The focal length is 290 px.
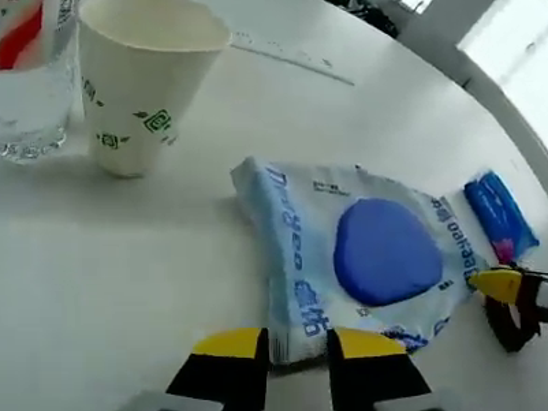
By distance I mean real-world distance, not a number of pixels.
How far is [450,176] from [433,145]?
1.96 inches

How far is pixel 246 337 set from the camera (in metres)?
0.097

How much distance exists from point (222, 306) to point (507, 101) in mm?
2436

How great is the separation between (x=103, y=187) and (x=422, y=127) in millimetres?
359

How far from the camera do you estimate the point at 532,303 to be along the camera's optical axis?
142 mm

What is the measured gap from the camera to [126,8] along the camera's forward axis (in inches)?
4.38

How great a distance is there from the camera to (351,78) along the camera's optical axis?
0.327 meters

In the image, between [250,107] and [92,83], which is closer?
[92,83]

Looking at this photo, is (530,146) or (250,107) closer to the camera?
(250,107)

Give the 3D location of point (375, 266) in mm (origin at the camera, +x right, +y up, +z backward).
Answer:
(56, -35, -153)

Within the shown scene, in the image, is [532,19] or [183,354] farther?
[532,19]

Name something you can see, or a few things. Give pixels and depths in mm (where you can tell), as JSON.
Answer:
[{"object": "blue packet", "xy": [499, 213]}, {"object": "clear water bottle", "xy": [23, 11]}, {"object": "white table", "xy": [51, 271]}, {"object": "paper cup", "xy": [140, 79], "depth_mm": 101}]

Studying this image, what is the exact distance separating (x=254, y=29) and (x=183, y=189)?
0.258m

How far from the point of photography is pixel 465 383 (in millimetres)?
146

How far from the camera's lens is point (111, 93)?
0.103 metres

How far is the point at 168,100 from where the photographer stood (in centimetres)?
11.8

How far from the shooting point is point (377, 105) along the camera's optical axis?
31.2 cm

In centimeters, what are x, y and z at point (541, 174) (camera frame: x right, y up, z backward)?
(178.9, 18.7, -131.2)
